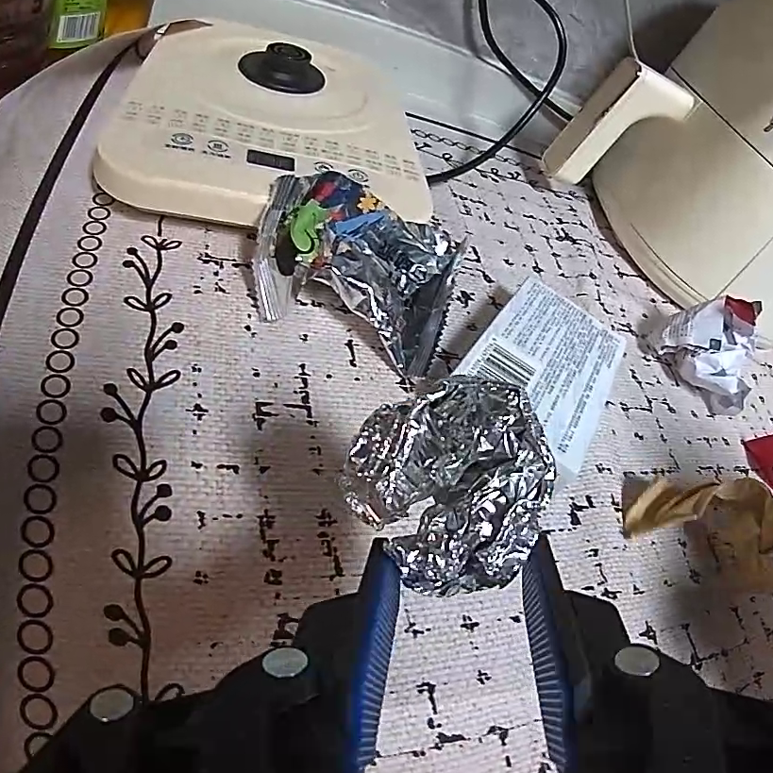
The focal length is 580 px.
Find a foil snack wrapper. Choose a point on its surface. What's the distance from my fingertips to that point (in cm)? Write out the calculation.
Where the fingertips would meet: pixel (454, 560), depth ≈ 13.1 cm
Foil snack wrapper: pixel (464, 447), depth ≈ 11.3 cm
Forward = object depth − fingertip depth = 11.3 − 13.1 = -1.8 cm
Right of the fingertips ≈ 0.2 cm
Down from the fingertips ≈ -2.7 cm
Distance = √(forward² + right² + down²) = √((-1.8)² + 0.2² + (-2.7)²) = 3.3 cm
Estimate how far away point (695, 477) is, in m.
0.31
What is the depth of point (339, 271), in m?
0.22
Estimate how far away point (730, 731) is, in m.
0.06
